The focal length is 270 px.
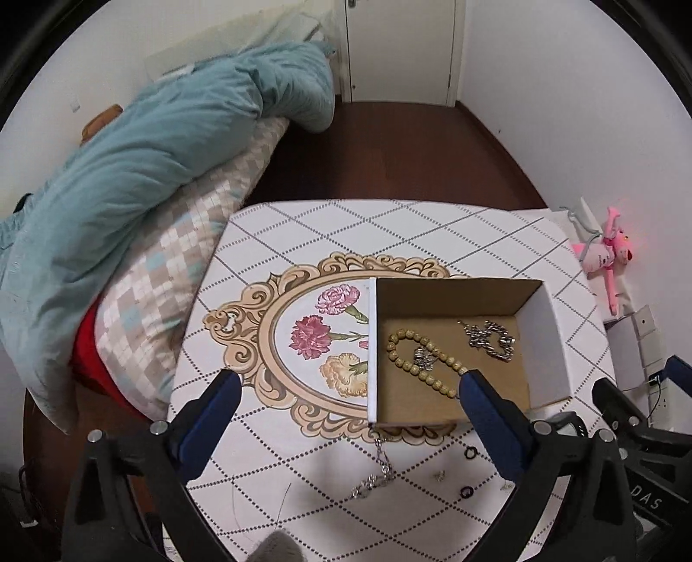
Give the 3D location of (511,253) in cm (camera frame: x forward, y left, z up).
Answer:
(32.2, -23.1, 5.7)

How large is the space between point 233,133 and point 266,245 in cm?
26.5

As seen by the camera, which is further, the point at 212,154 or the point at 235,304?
the point at 212,154

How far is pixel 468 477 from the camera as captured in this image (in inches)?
7.47

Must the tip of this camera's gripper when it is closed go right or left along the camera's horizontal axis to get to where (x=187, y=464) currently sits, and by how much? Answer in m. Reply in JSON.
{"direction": "left", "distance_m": 0.048}

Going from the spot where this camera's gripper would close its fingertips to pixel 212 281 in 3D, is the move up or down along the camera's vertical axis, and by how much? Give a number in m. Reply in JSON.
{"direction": "up", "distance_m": 0.051}

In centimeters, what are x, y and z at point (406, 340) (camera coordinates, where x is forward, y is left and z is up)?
(26.6, -5.9, -4.7)

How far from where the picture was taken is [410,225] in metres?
0.353

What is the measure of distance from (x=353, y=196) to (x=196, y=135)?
0.821 meters

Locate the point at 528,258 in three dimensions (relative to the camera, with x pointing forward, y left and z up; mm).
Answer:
(317, -259, 51)

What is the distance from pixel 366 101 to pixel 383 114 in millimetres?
340

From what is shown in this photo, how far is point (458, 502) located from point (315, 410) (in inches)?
6.76

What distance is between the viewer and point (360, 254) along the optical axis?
329 mm

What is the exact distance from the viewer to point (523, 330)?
24.9 cm

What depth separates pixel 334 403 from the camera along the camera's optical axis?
23.9 centimetres

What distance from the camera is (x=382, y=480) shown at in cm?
19.7

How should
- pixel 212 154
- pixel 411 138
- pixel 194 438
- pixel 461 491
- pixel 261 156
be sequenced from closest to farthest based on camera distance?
pixel 194 438
pixel 461 491
pixel 212 154
pixel 261 156
pixel 411 138

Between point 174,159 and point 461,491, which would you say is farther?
point 174,159

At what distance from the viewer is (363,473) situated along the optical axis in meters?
0.202

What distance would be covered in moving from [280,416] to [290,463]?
4.8 centimetres

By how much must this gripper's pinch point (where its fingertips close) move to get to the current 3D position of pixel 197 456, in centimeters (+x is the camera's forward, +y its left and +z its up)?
(-6.7, 4.8, -1.8)

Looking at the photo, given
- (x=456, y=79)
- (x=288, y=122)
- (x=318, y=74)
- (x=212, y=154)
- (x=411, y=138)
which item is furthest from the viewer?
(x=456, y=79)

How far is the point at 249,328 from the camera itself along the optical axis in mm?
284

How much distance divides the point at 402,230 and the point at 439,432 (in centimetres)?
25.5

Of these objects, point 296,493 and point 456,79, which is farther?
point 456,79

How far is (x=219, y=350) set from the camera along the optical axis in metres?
0.271

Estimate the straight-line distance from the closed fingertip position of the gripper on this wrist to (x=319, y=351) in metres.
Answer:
0.143
